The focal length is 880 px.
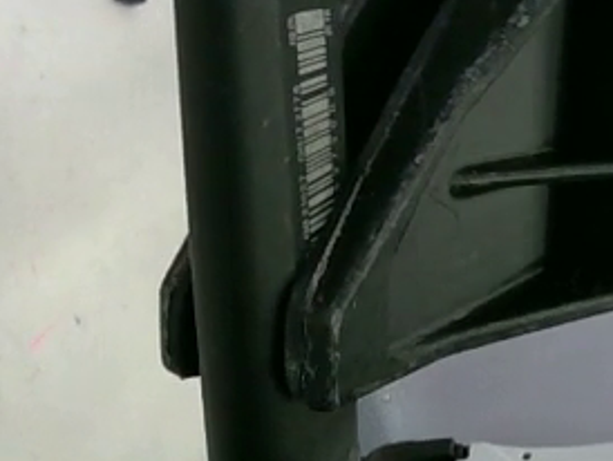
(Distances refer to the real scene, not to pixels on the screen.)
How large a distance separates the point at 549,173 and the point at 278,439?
0.066 meters

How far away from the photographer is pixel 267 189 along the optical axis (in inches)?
3.87

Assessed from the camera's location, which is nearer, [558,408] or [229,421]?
[229,421]

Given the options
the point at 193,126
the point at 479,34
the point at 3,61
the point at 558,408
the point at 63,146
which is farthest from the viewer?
the point at 558,408

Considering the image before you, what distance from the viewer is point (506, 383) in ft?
2.712

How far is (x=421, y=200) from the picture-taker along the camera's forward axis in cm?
12.0

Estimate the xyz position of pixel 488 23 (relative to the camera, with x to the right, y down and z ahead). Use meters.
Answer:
(0.025, -0.028, 0.123)

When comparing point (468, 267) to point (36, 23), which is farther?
point (36, 23)

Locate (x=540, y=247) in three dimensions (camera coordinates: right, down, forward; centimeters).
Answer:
(4.1, 0.3, 15.0)

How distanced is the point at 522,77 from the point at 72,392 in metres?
0.348

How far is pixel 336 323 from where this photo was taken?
103 mm

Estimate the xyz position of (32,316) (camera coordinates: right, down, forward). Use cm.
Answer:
(-13.0, 4.2, 42.1)

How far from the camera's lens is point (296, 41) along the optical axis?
3.80 inches

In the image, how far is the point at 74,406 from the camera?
1.429 feet

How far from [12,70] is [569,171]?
14.00 inches

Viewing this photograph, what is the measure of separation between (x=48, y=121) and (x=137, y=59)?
105 mm

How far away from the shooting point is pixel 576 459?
1.597ft

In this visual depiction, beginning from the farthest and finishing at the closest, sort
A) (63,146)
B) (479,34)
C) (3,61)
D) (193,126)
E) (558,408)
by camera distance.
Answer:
1. (558,408)
2. (63,146)
3. (3,61)
4. (479,34)
5. (193,126)

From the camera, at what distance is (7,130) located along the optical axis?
0.430 meters

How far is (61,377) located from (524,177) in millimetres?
341

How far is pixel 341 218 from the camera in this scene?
4.25 inches

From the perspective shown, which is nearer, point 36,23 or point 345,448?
point 345,448

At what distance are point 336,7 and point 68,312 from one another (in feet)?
1.213
